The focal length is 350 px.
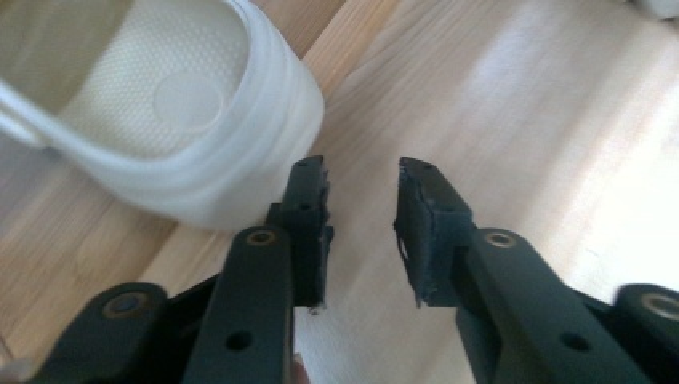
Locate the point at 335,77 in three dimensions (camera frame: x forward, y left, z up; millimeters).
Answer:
(166, 2, 55)

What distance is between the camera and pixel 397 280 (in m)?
0.135

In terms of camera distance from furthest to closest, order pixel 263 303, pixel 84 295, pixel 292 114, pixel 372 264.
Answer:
1. pixel 84 295
2. pixel 372 264
3. pixel 292 114
4. pixel 263 303

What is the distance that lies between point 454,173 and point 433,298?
0.069m

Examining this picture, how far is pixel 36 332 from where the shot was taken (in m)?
0.168

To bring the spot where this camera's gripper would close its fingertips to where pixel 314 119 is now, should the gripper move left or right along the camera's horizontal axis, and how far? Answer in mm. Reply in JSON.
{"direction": "left", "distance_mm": 19}

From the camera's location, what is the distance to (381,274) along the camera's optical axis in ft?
0.451

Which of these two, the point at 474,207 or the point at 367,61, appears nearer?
the point at 474,207

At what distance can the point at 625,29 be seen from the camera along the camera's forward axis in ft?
0.461

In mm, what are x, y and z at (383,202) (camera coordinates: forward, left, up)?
(146, -18, -4)

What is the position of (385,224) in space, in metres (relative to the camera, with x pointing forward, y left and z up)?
(0.143, -0.019, -0.013)

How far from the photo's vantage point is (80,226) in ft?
0.590

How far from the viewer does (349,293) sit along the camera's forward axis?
13.8cm

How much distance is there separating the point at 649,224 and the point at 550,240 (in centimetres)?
3.2

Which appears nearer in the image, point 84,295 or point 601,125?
point 601,125

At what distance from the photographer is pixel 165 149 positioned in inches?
5.06

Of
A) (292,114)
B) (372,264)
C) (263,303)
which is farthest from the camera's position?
(372,264)

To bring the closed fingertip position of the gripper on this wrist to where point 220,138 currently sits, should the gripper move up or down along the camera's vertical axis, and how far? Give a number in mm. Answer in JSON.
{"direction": "up", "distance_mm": 17}

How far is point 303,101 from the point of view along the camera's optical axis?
0.121m

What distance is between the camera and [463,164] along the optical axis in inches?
5.58

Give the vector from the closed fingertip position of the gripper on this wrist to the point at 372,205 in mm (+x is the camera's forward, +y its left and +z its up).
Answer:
(35, -4, -4)

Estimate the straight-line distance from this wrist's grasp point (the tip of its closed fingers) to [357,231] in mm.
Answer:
36

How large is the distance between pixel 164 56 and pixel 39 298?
138 mm

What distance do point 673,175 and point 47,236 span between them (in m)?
0.282

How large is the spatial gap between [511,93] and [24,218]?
0.258m

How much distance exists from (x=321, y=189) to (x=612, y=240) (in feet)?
0.345

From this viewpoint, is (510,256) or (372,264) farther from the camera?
(372,264)
